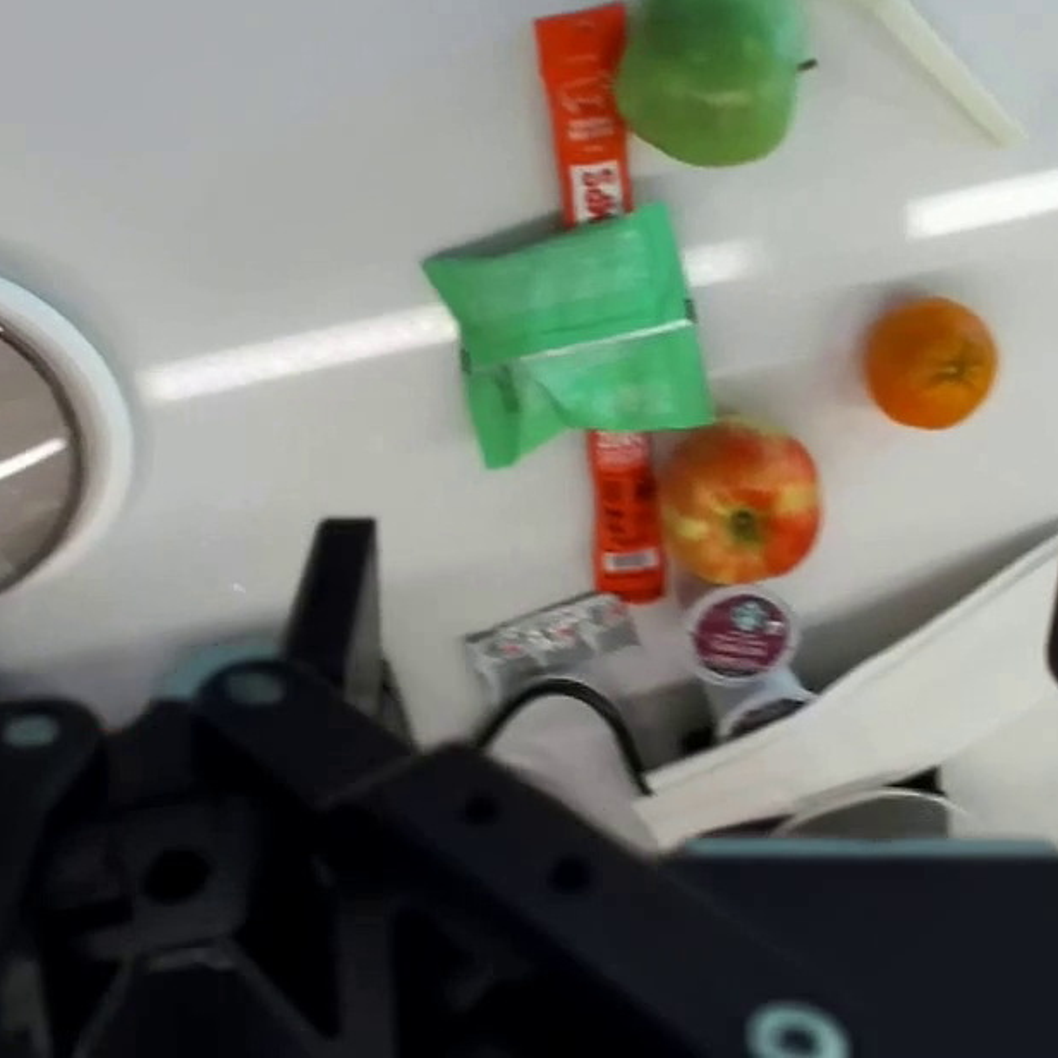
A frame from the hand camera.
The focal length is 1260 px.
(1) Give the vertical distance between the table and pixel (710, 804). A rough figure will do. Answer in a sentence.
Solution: It's 32 millimetres up.
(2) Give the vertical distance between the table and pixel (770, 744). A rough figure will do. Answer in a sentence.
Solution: It's 44 millimetres up.
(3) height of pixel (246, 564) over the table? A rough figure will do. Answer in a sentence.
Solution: It's 0 millimetres up.
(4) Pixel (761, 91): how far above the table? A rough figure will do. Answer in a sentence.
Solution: Its height is 62 millimetres.
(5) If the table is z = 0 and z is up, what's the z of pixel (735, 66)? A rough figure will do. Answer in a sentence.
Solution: Its height is 61 millimetres.
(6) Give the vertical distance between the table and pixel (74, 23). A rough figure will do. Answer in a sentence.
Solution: It's 0 millimetres up.
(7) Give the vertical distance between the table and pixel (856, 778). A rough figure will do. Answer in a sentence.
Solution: It's 29 millimetres up.
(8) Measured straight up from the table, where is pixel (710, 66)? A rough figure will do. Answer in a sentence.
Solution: Its height is 60 millimetres.
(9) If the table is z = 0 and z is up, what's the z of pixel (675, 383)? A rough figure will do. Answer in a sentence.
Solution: Its height is 32 millimetres.
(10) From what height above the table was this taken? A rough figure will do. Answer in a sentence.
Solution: It's 501 millimetres up.
